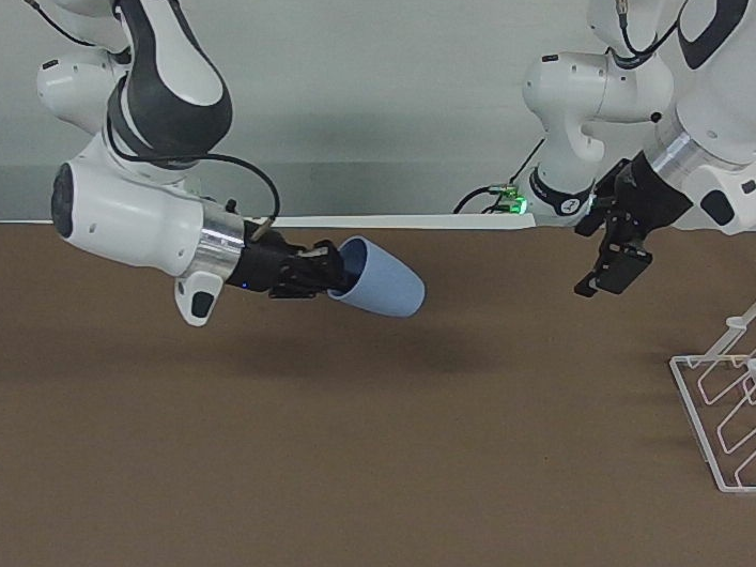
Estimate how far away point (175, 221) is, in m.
0.648
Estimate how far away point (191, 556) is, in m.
0.877
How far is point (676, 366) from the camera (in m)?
1.063
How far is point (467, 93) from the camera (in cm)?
173.0
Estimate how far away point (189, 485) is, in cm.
93.3
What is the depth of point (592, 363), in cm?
106.5
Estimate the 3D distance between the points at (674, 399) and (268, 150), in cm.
127.0
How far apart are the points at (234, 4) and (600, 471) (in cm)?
128.5
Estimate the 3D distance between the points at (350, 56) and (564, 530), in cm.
125.0
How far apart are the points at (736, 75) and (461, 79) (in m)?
1.256
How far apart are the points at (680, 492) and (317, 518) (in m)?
0.519
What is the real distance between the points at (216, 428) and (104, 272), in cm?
39.3
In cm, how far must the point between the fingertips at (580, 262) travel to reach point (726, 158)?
22.0
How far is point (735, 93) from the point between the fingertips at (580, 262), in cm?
26.8
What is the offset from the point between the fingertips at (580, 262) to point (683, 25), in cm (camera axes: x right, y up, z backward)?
1.9, 17.9, 20.2
